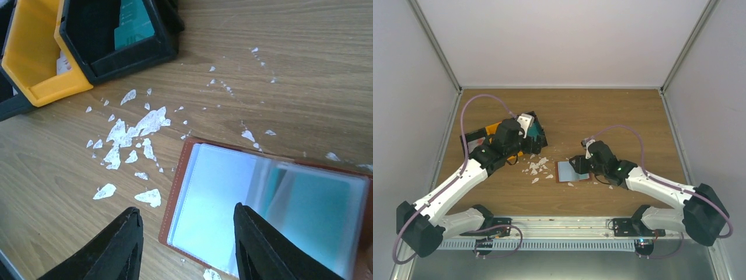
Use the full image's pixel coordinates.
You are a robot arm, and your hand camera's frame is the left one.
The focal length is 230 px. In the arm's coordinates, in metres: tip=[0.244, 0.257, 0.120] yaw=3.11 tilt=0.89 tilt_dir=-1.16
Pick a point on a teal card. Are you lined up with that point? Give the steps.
Teal card: at (317, 210)
Going straight down, the gripper lands at: (250, 217)
Error right in the image ≈ 0.050 m
Error up in the image ≈ 0.004 m
Image right, in the arm's axes = (cos(yaw), sin(yaw)) = (cos(3.11), sin(3.11)) = (-1.000, 0.032)
Image up, in the arm's axes = (-sin(yaw), cos(yaw)) = (-0.032, -1.000)
Move = error right * image right + error up * image up = 0.050 * (-1.000, 0.032) + 0.004 * (-0.032, -1.000) = (-0.050, -0.002) m
Goal = tip + move = (0.244, 0.257) + (-0.050, -0.002) = (0.194, 0.255) m
Length of the move = sqrt((-0.050)^2 + (-0.002)^2) = 0.050 m
Lined up (within 0.02 m)? 0.050 >= 0.02, so no
